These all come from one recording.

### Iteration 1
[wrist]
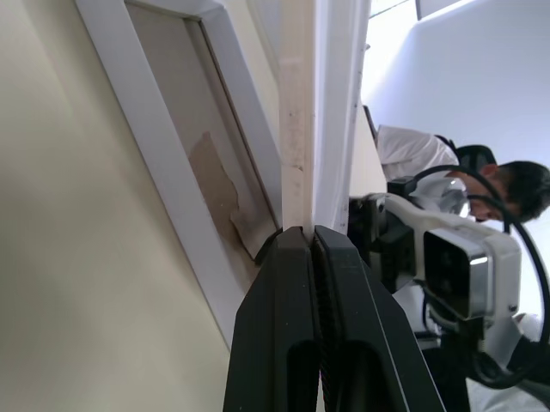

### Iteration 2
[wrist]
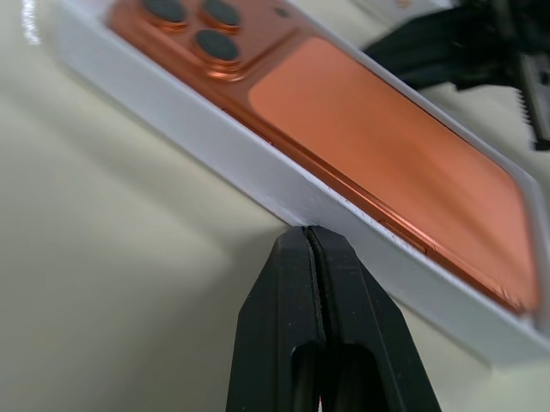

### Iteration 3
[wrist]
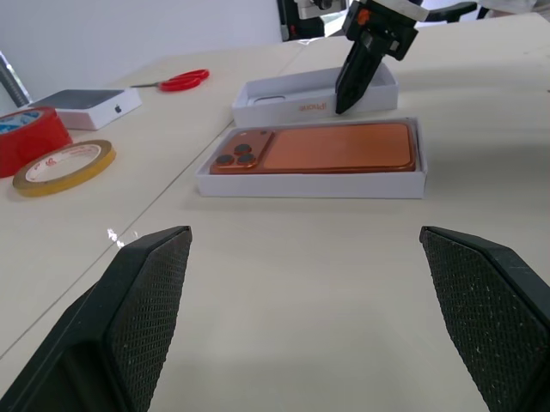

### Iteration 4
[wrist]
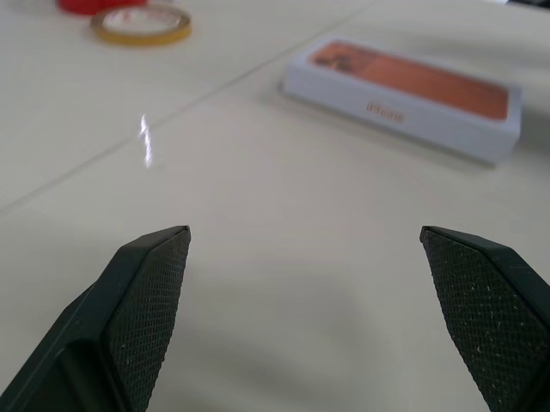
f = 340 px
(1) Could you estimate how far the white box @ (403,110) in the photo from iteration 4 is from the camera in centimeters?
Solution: 25.4 cm
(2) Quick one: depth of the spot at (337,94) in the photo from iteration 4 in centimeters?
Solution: 27.4 cm
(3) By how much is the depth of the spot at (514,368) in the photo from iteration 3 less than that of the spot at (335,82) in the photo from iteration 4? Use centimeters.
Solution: 20.6 cm
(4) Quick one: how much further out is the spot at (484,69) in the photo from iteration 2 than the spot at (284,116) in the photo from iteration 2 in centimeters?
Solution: 5.5 cm
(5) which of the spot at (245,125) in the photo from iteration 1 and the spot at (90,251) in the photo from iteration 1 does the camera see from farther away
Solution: the spot at (245,125) in the photo from iteration 1
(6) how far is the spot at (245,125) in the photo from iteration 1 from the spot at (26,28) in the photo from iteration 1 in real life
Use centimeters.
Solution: 13.4 cm
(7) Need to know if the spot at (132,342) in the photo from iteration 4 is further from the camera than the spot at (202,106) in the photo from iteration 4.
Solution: no
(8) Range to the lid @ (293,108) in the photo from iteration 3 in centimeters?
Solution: 36.7 cm
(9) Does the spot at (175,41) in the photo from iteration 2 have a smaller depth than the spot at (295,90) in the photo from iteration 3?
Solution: yes
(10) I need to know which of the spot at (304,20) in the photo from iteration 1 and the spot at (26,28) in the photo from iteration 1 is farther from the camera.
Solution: the spot at (26,28) in the photo from iteration 1
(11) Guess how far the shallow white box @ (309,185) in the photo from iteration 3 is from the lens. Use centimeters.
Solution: 24.7 cm
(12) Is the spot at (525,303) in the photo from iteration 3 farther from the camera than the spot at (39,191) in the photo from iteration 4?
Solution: no
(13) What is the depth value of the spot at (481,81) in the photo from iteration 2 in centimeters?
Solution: 15.8 cm
